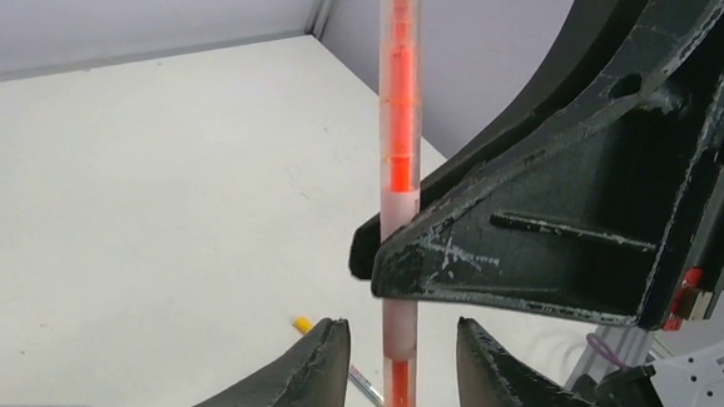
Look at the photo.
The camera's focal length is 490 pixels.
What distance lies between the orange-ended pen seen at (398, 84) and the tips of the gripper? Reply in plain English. Straight-line range from the fingertips to the orange-ended pen seen at (398, 84): 0.071 m.
